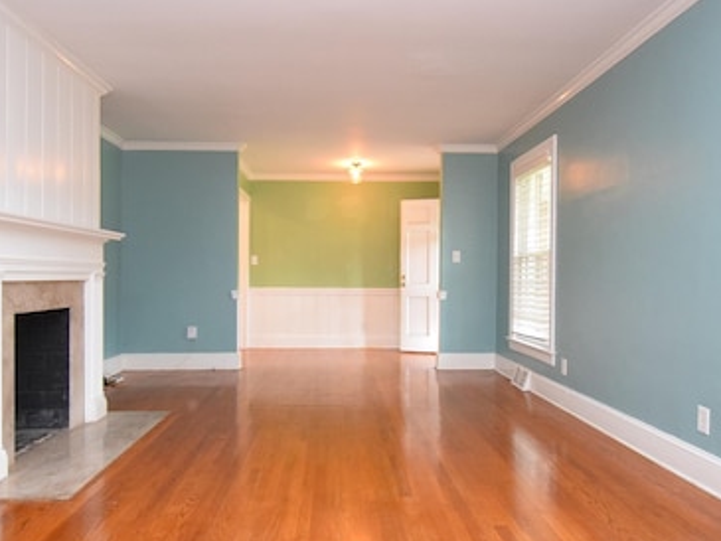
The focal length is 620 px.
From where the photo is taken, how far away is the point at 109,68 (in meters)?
4.10

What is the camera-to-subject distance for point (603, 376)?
13.0 ft

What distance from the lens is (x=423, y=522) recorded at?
244 cm

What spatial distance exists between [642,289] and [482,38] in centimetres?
169

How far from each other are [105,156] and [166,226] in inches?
35.2

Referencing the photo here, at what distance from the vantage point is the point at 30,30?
3.34 meters

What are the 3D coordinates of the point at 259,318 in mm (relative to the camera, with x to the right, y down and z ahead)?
(-1407, 682, 8536)

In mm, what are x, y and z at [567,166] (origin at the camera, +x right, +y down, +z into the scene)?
(1547, -769, 4704)

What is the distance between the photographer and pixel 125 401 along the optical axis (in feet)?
15.8

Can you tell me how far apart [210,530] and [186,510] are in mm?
244

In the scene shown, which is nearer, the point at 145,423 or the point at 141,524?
the point at 141,524

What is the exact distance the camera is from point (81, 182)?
13.2 feet

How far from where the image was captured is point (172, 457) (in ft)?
10.8

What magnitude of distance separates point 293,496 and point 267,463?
54 cm

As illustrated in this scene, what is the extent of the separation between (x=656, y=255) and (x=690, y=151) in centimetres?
58

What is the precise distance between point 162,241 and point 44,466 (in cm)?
361

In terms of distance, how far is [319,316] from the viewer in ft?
28.1

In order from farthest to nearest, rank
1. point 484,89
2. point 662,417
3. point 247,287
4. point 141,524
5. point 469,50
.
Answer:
point 247,287
point 484,89
point 469,50
point 662,417
point 141,524

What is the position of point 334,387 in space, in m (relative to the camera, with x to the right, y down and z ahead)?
(-0.24, 1.06, 5.53)

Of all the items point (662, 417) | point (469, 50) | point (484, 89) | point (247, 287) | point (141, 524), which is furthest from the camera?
point (247, 287)

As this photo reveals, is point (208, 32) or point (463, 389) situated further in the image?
point (463, 389)

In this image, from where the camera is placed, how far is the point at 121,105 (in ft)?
16.5
